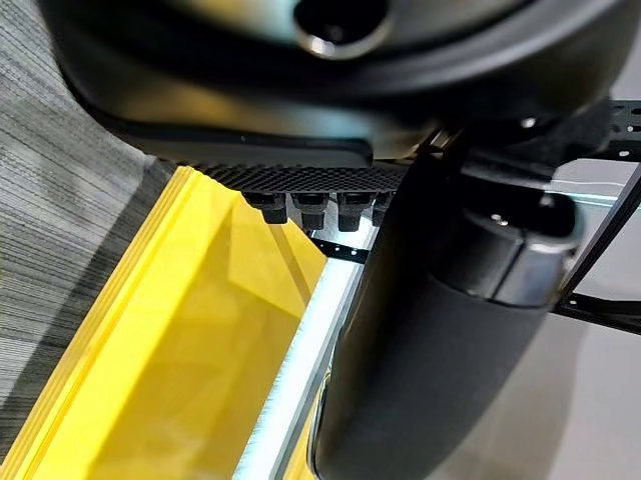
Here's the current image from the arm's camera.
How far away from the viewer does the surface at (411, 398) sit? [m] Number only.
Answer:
0.069
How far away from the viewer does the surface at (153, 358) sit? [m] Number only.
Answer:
0.494
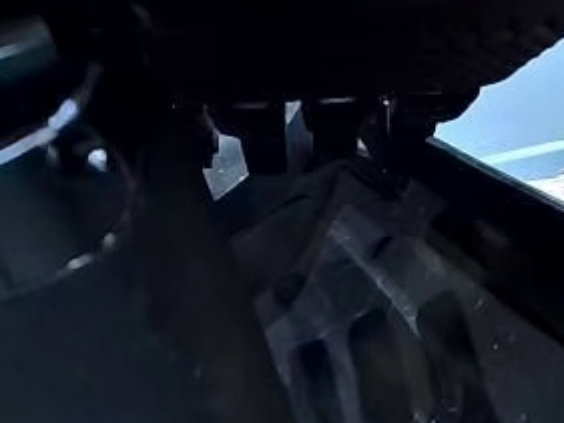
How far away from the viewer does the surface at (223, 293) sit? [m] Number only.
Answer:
0.064
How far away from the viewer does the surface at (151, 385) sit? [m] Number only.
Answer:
0.058
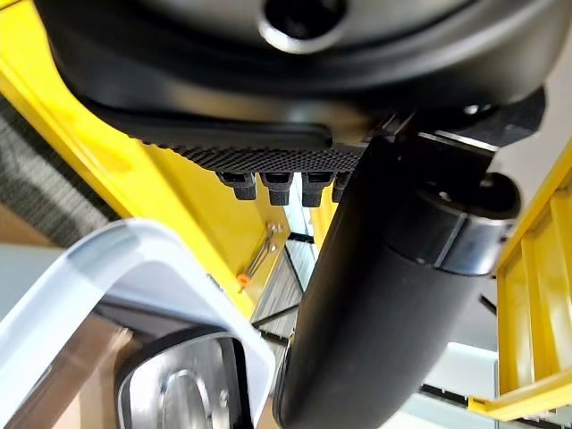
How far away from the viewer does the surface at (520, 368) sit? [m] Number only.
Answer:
0.637
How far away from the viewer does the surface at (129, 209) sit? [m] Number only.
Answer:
0.486
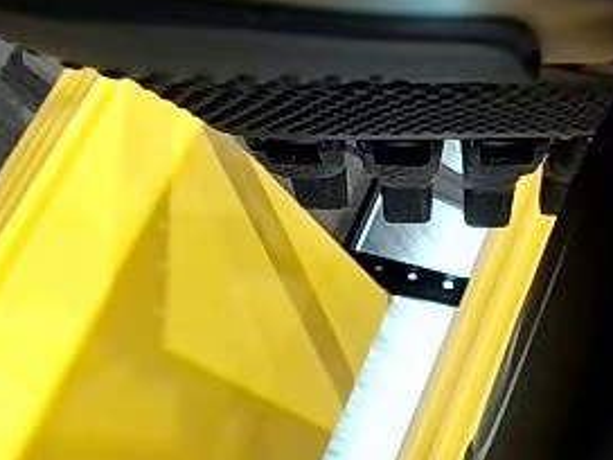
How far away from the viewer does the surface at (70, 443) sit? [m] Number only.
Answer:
0.581
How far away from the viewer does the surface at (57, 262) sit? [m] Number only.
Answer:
0.553
